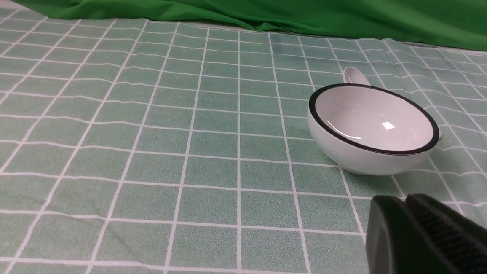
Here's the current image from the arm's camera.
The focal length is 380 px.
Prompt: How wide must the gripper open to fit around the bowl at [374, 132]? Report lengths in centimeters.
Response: It's about 11.1cm across.

